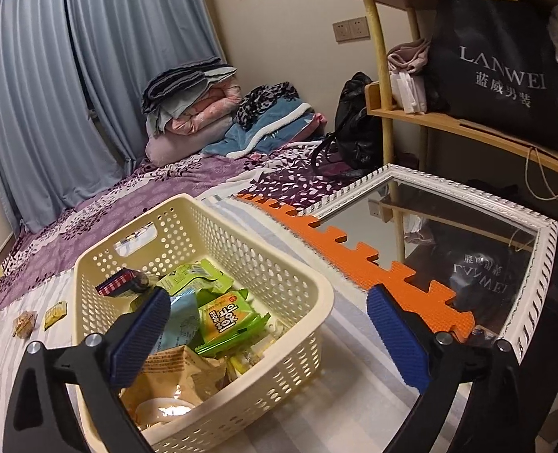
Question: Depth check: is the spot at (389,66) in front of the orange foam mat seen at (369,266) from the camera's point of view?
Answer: no

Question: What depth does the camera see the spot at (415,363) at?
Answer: 6.4 centimeters

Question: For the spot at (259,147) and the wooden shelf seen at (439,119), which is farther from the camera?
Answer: the spot at (259,147)

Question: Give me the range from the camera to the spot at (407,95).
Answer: 43.1 centimeters

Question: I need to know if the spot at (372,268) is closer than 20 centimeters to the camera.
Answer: no

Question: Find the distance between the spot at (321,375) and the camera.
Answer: 18.9 centimeters

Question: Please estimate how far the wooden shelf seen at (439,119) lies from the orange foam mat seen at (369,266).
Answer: 37.6 centimeters

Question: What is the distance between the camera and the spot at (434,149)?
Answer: 68.3 centimeters

